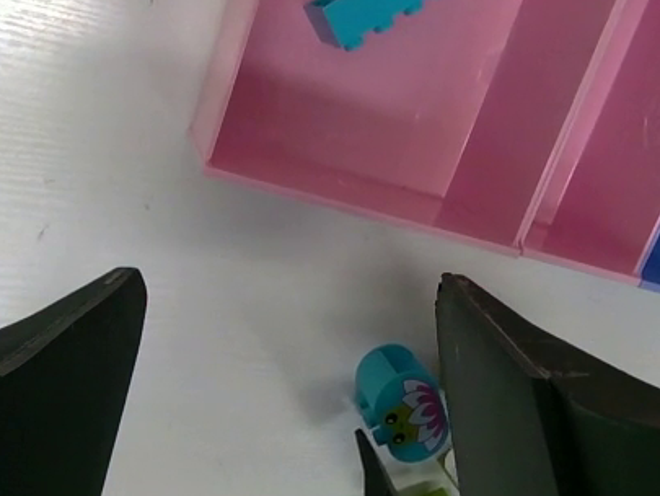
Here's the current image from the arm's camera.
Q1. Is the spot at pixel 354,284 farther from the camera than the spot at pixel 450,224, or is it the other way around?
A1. The spot at pixel 354,284.

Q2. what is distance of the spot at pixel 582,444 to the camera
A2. 0.068 metres.

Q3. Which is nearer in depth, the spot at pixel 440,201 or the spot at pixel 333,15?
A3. The spot at pixel 333,15.

